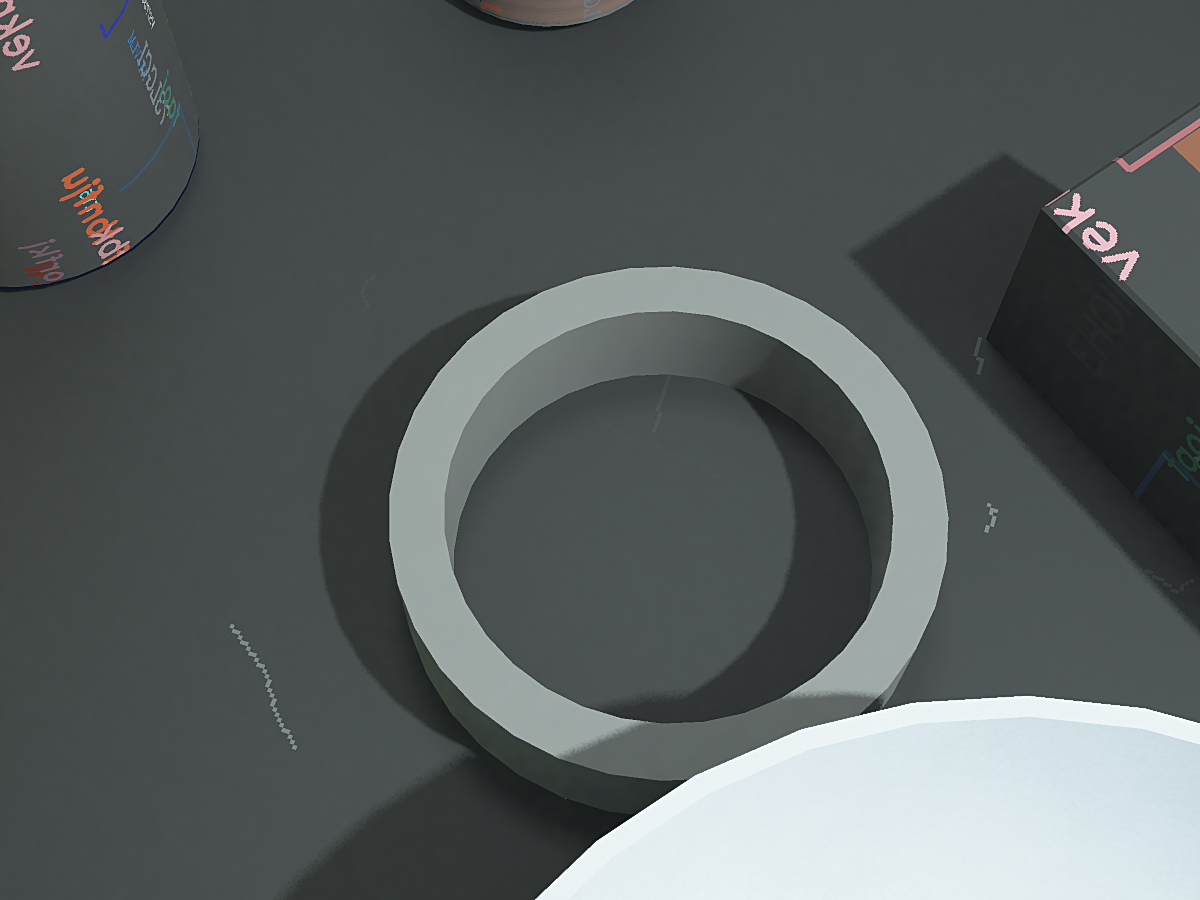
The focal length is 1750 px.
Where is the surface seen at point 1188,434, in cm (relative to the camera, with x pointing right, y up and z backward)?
(10.0, 0.3, -29.6)

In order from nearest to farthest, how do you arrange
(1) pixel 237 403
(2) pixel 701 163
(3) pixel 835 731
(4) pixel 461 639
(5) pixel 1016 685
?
(3) pixel 835 731, (4) pixel 461 639, (5) pixel 1016 685, (1) pixel 237 403, (2) pixel 701 163

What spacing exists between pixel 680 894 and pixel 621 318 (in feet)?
0.35

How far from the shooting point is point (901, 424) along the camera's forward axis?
303 mm

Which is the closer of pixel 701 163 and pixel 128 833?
pixel 128 833

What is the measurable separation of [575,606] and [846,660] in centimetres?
5.4

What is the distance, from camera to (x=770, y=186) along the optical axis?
0.35 metres

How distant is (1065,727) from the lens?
0.803ft

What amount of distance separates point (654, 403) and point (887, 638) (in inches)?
2.77

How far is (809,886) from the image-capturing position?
26.1cm

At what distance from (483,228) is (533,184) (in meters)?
0.01

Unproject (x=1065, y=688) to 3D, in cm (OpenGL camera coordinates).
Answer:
(8.2, -4.2, -30.7)

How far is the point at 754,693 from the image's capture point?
1.005ft

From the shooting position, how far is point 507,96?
1.186ft

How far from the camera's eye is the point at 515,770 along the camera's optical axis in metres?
0.30

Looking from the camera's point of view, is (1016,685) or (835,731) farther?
(1016,685)

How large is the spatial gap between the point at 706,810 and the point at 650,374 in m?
0.11

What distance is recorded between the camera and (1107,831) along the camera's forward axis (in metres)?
0.26

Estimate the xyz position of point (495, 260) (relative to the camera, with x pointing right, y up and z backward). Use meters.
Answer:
(-0.021, 0.037, -0.344)

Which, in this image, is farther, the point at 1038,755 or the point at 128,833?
the point at 128,833

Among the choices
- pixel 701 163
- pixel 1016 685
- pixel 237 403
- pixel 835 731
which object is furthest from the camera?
pixel 701 163

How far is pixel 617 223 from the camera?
1.143 feet

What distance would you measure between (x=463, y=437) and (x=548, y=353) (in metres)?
0.02
